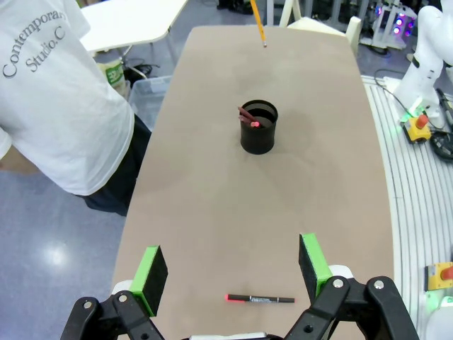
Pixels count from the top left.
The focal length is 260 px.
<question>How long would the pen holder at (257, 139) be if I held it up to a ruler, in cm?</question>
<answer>12.5</answer>
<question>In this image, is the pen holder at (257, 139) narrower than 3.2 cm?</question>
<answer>no</answer>
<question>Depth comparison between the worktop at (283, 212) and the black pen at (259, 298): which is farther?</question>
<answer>worktop</answer>
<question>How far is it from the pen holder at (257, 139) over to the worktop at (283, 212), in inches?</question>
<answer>6.5</answer>
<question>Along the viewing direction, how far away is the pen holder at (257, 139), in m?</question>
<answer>0.546</answer>
